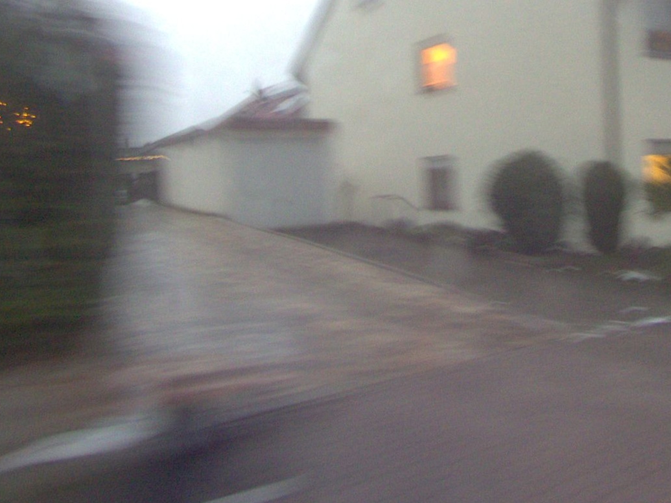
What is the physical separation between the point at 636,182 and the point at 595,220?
0.96 meters

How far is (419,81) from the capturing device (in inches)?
636

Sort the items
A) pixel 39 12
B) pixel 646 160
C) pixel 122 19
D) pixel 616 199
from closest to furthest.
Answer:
pixel 39 12 → pixel 122 19 → pixel 616 199 → pixel 646 160

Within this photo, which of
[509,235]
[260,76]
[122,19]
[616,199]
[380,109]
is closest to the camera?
[122,19]

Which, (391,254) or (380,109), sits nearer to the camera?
(391,254)

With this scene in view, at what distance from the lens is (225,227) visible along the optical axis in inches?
526

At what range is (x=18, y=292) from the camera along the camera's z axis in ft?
11.5

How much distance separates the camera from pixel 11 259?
3505mm

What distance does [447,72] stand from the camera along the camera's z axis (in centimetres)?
1535

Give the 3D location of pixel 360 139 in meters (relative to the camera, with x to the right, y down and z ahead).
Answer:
(0.77, -3.24, 19.03)

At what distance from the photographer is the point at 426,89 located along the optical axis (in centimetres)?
1595

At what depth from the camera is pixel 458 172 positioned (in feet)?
49.5

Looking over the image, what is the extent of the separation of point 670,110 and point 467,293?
294 inches

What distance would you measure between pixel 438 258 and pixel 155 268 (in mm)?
4563

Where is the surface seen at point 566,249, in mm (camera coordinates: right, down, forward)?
(3704, -30, 10168)

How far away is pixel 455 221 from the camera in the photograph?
43.4ft

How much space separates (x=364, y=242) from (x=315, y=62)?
10387mm

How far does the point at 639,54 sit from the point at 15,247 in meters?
11.6

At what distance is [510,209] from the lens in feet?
34.5

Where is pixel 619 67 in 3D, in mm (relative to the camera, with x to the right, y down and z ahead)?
(5241, -3262, 11398)

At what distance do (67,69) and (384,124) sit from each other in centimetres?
1473

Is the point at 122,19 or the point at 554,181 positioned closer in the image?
the point at 122,19

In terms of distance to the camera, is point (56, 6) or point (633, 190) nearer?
point (56, 6)
